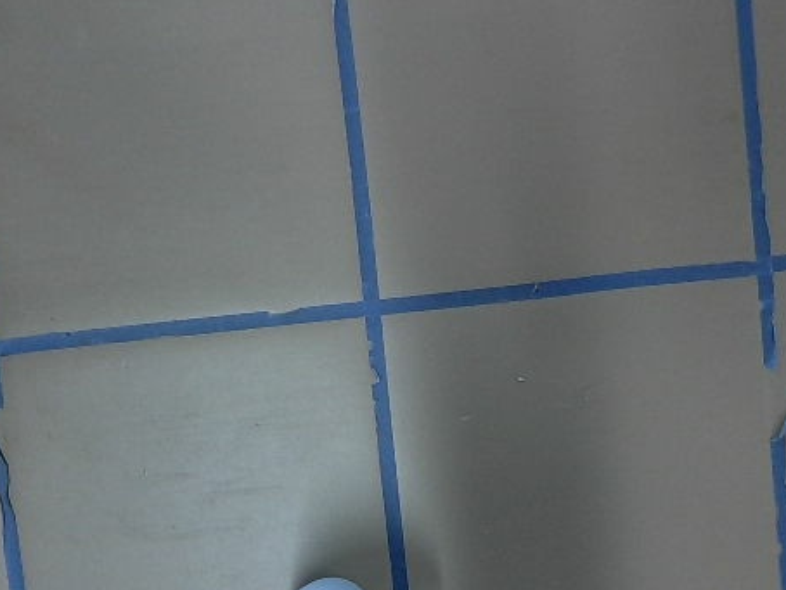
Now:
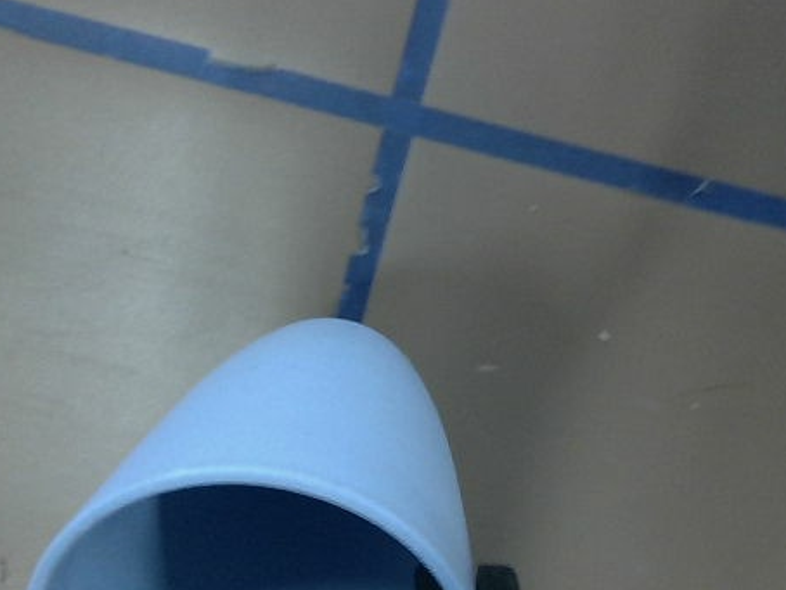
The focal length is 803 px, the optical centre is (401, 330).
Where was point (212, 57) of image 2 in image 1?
[270, 314]
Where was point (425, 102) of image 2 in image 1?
[380, 297]
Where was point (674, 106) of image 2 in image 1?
[503, 253]
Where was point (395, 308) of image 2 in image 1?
[406, 403]
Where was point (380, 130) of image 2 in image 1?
[363, 319]
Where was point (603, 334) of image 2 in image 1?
[520, 378]
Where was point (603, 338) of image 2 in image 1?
[521, 380]
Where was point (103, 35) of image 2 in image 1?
[215, 321]
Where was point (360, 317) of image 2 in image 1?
[389, 414]
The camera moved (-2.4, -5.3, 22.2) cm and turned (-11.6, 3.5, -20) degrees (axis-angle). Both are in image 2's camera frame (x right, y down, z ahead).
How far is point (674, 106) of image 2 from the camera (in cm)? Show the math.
In image 1: (503, 253)
Lens distortion: small
Corrected for the turn = (503, 253) rotated by (11.6, -3.5, 20) degrees = (507, 121)
Shift in x = 507 − 674 = -167 px
Pixels from centre = 507 − 401 = 106 px
Depth = (focal length × move right − pixels from centre × move ahead) / shift = (803 × (-2.4) − 106 × 22.2) / (-167) = (-1927.2 − 2353.2) / (-167) = -4280.4 / (-167) = 25.6 cm
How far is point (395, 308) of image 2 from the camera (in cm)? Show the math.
In image 1: (406, 403)
Lens distortion: small
Corrected for the turn = (406, 403) rotated by (11.6, -3.5, 20) degrees = (361, 232)
Shift in y = 232 − 308 = -76 px
Pixels from centre = 232 − 330 = -98 px
Depth = (focal length × move down − pixels from centre × move ahead) / shift = (803 × (-5.3) − (-98) × 22.2) / (-76) = (-4255.9 − (-2175.6)) / (-76) = -2080.3 / (-76) = 27.4 cm
